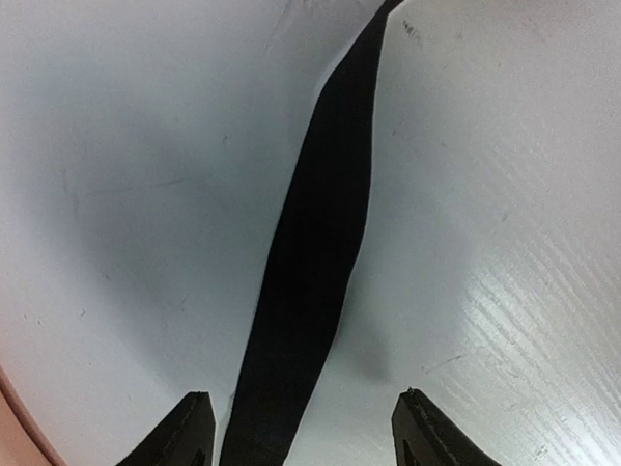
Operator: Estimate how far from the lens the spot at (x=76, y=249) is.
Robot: About 12.0 cm
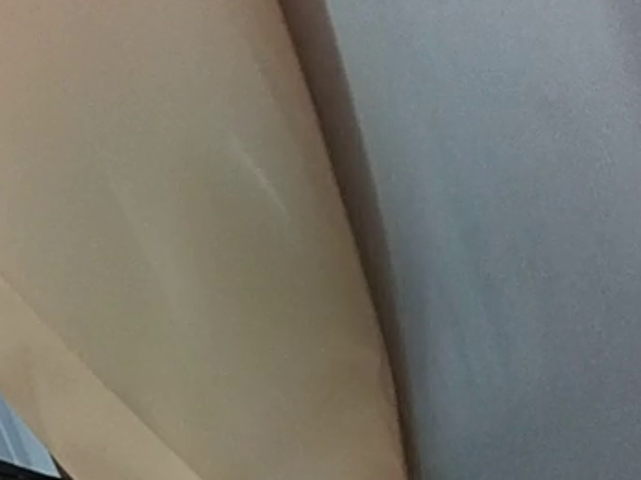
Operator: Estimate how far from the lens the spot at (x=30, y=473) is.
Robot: About 20.3 cm
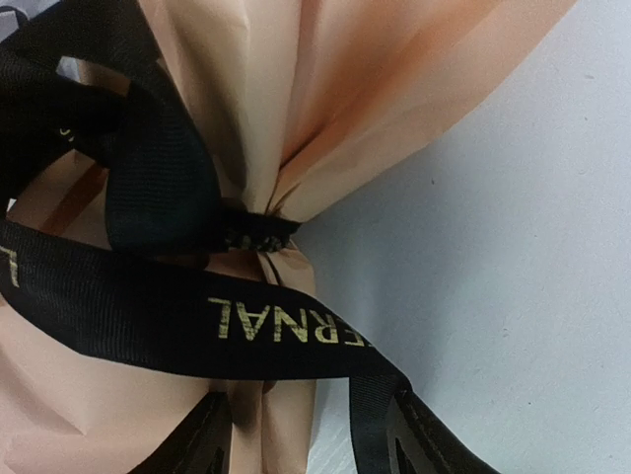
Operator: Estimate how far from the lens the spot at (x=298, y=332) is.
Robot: About 8.5 cm
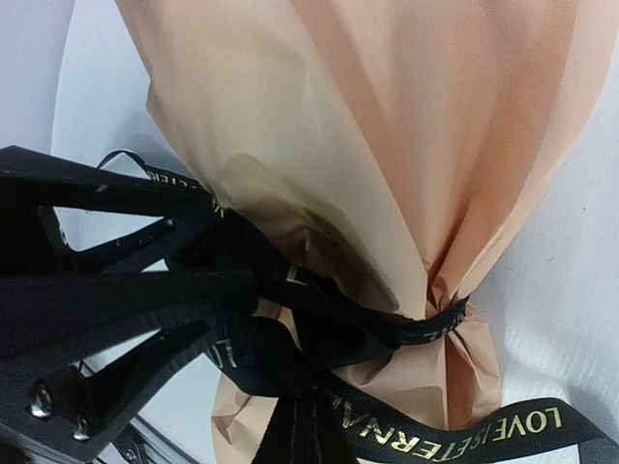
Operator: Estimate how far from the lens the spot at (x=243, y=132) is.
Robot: About 7.9 cm
